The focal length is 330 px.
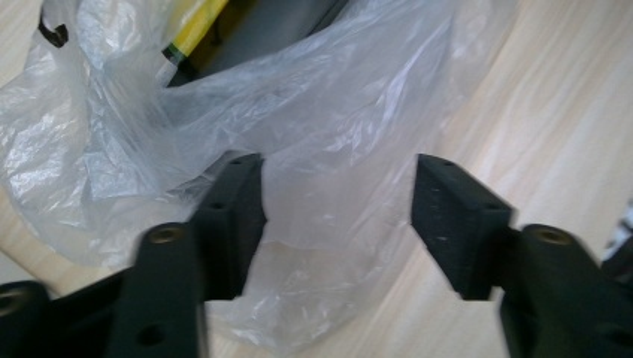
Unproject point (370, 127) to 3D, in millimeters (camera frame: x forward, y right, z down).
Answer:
(190, 32, -30)

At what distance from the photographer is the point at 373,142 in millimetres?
189

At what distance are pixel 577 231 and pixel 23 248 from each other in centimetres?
32.3

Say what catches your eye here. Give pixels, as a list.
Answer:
- bag film [335,224]

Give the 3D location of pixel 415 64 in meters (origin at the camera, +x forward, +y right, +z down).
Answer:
(0.193, 0.059, -0.068)

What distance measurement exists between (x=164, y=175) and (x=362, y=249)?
12.0 centimetres

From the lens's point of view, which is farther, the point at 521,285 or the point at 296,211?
the point at 296,211

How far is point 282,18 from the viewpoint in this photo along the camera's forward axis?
204 mm

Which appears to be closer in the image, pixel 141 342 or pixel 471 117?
pixel 141 342

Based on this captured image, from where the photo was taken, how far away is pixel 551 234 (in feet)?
0.237

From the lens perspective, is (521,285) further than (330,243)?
No

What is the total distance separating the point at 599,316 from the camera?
0.052 metres

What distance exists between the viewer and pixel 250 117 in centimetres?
19.1

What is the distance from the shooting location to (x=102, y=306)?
66 millimetres

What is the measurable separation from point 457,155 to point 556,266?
13.3 centimetres

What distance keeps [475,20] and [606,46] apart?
77 millimetres

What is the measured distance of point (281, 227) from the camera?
0.607 ft

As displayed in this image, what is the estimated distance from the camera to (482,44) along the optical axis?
200 millimetres
